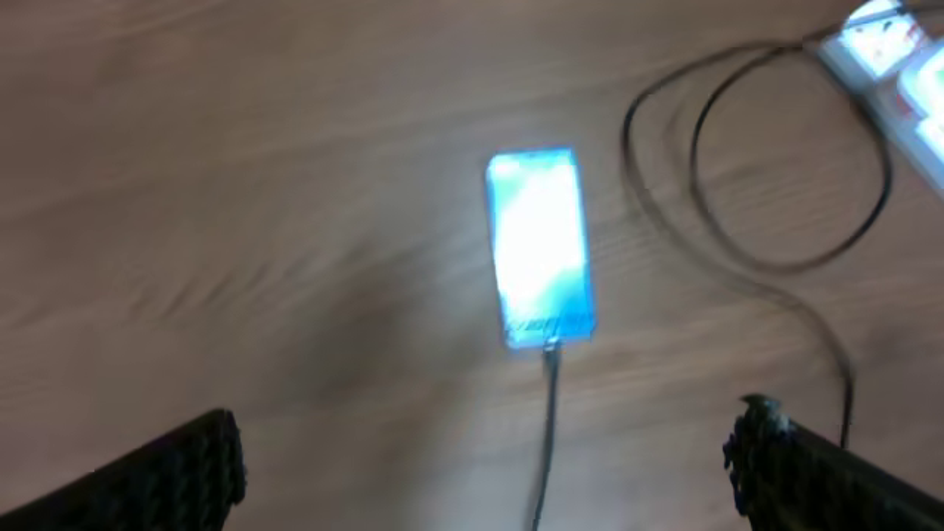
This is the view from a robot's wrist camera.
What width must the gripper clear to close on the phone?
Answer: around 78 mm
How big is the phone along its longest side?
Answer: around 162 mm
